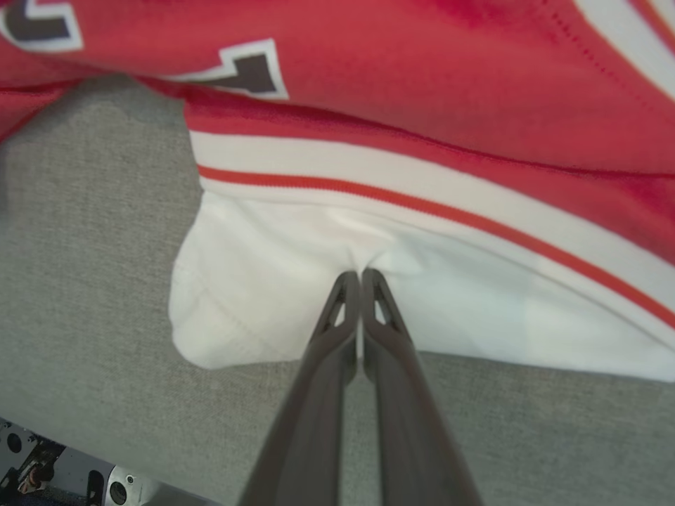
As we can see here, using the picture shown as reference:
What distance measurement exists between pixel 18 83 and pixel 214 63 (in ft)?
0.28

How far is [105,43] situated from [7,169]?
10.3cm

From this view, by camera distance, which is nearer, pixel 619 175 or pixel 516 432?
pixel 619 175

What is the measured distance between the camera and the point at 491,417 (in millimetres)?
109

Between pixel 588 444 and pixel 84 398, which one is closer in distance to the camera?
pixel 588 444

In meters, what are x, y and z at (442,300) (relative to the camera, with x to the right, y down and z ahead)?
(0.031, 0.014, 0.103)

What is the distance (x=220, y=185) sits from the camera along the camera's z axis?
0.11 metres

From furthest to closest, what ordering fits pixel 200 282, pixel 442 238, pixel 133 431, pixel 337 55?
pixel 133 431 > pixel 200 282 > pixel 442 238 > pixel 337 55

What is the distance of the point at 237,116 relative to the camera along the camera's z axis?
0.325 ft

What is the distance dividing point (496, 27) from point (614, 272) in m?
0.07

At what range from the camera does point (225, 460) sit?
134 mm

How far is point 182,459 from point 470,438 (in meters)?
0.11

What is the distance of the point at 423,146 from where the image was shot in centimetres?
9.1

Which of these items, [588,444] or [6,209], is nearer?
[588,444]

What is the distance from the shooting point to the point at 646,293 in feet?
0.27

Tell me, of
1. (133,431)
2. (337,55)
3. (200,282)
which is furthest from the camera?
(133,431)

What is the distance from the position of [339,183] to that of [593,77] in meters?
0.06

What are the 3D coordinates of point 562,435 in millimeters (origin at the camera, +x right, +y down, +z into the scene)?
(70, 57, 105)

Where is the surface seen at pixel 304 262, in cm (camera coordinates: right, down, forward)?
(-1.0, 0.3, 10.4)

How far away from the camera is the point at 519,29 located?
0.236 ft

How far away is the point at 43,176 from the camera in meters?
0.13

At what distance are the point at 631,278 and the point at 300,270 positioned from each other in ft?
0.29

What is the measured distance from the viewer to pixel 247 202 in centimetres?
10.9
